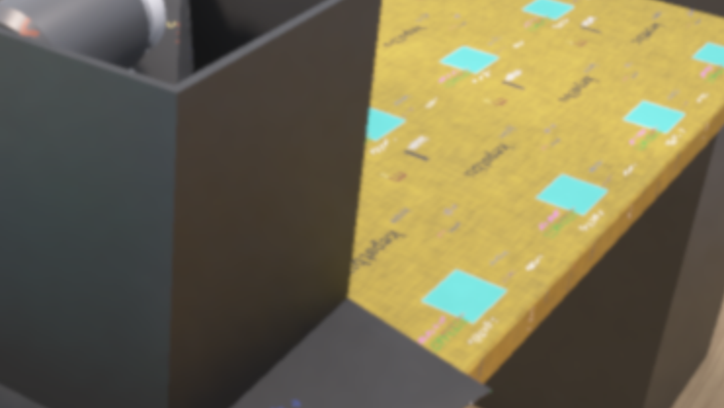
Question: I need to know which is nearer the camera, pixel column 149, row 295 or pixel column 389, row 309. Answer in a sentence.
Answer: Pixel column 149, row 295 is closest.

Question: Could you estimate how far pixel column 16, row 274 is from the camera? Tell me briefly.
Answer: Estimated at 648 mm.

Question: Give the depth of pixel column 112, row 287 relative to the camera. Answer in a sentence.
Answer: I'd estimate 615 mm.

Question: Is pixel column 283, row 297 further away from the camera than pixel column 49, row 235?
Answer: Yep

Question: the depth at pixel column 168, row 375? Tell me briefly.
Answer: Close to 621 mm.

